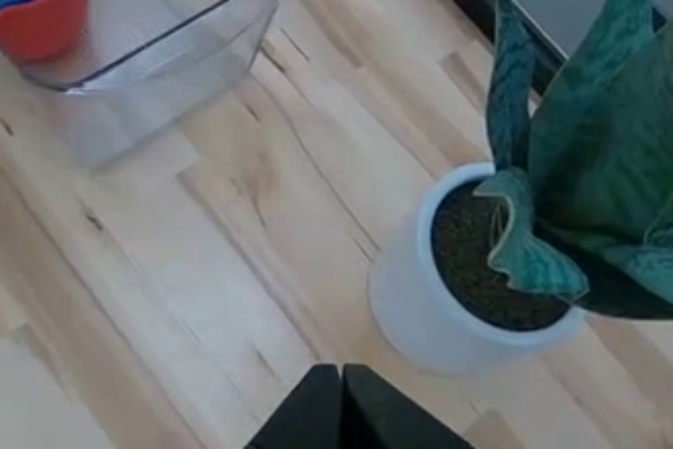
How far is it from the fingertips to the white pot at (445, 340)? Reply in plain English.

About 216 mm.

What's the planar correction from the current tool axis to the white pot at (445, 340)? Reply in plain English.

Move the gripper 69 mm right and 80 mm down.

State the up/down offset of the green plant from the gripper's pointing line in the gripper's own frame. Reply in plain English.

16 mm up relative to the gripper axis.

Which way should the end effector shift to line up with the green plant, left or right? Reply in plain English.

Pretty sure it's right.

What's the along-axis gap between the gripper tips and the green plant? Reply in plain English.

90 mm from the fingertips.

